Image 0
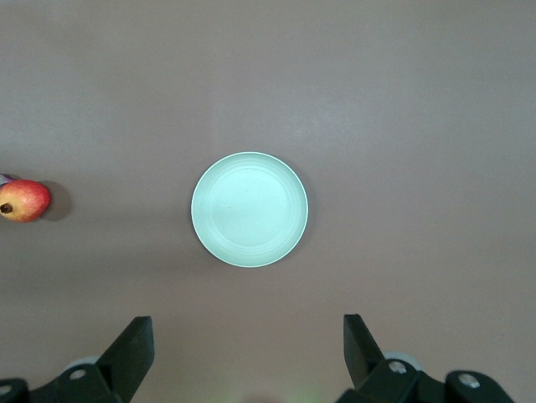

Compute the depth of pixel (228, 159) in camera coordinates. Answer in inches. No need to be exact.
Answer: 25 in
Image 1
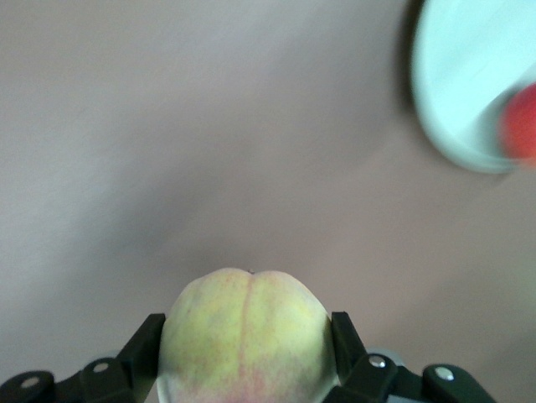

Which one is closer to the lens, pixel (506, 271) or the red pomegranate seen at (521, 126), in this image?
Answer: The red pomegranate seen at (521, 126)
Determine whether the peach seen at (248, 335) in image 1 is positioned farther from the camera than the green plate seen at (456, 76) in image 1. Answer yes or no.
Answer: No
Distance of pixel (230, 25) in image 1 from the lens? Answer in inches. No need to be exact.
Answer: 10 in
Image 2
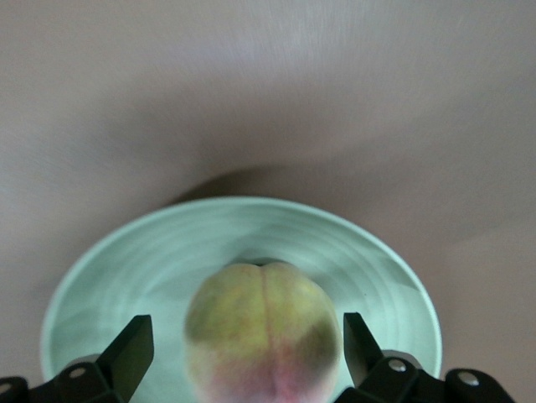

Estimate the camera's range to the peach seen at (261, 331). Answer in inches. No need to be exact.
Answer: 6 in
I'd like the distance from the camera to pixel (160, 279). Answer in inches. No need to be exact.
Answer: 7 in
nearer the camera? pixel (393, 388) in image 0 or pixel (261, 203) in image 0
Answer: Pixel (393, 388) in image 0
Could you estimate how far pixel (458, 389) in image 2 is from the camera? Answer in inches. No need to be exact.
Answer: 4 in
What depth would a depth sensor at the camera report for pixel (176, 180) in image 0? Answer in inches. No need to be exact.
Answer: 25 in
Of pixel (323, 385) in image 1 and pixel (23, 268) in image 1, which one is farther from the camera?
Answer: Pixel (23, 268) in image 1
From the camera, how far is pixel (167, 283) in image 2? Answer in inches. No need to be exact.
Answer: 8 in
